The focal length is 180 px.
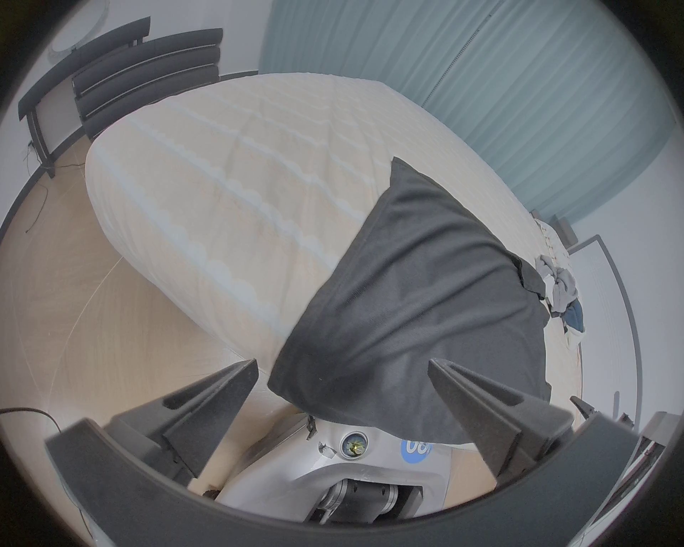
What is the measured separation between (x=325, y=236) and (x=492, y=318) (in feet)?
0.907

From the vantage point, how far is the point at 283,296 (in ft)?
0.502

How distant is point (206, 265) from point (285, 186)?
0.394 ft

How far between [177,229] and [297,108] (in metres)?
0.336

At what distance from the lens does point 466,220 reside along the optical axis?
1.027 feet

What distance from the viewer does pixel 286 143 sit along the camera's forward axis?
0.226 m

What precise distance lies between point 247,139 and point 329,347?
28.3 cm

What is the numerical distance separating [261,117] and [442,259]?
0.369 m

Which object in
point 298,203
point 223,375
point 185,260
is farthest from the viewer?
point 298,203

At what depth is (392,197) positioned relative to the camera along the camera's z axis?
9.78 inches

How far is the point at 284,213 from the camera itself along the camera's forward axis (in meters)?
0.181

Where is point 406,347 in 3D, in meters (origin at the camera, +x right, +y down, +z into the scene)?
(0.064, 0.073, 0.171)

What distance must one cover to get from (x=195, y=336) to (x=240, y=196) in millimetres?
490

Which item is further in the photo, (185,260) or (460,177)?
(460,177)

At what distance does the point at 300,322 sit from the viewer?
0.151 metres

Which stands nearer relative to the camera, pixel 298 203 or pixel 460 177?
pixel 298 203

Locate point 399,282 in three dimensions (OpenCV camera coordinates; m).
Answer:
(0.061, 0.009, 0.194)

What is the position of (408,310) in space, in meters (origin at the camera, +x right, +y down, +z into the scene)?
(0.070, 0.037, 0.185)

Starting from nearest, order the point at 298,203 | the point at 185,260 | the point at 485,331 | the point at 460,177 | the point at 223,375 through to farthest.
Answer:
the point at 223,375
the point at 185,260
the point at 298,203
the point at 485,331
the point at 460,177

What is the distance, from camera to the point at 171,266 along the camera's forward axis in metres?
0.134

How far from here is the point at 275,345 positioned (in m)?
0.147

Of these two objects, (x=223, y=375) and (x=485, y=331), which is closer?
(x=223, y=375)

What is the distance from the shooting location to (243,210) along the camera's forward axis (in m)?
0.164
